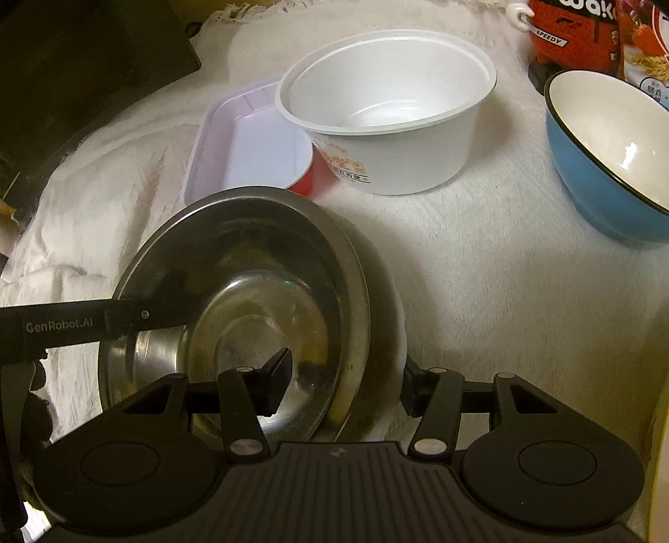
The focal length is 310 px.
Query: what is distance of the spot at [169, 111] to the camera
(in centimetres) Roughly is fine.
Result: 32 centimetres.
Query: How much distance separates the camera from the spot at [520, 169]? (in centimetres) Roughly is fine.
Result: 20 centimetres.
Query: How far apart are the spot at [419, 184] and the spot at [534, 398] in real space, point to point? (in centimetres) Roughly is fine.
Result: 16 centimetres.
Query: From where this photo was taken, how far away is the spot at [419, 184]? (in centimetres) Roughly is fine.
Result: 20 centimetres.
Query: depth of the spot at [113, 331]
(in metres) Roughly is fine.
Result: 0.13 metres.
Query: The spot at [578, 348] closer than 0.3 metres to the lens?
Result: Yes.
